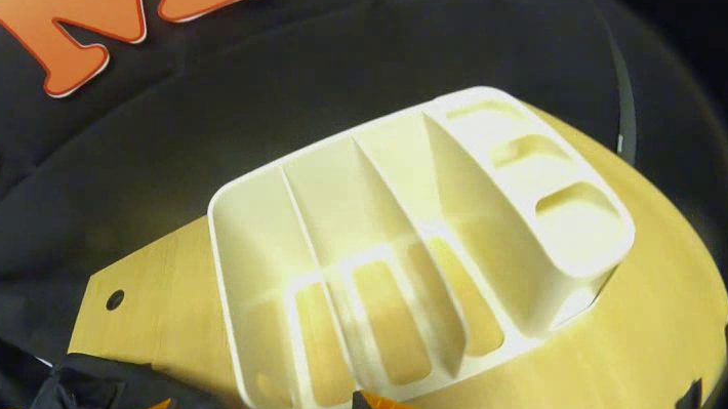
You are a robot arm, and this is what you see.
In camera coordinates, the surface at <219, 274> has a depth of 24.5 centimetres.
The z-distance from the camera to the surface at <301, 206> is 36.2 centimetres.
The camera sees the surface at <152, 139> at a depth of 45.3 centimetres.
In camera coordinates, the surface at <217, 237> has a depth of 27.9 centimetres.
Seen from the camera, the surface at <324, 386> lies at a depth of 30.0 centimetres.
Measured from the camera, the surface at <500, 348> is 30.4 centimetres away.
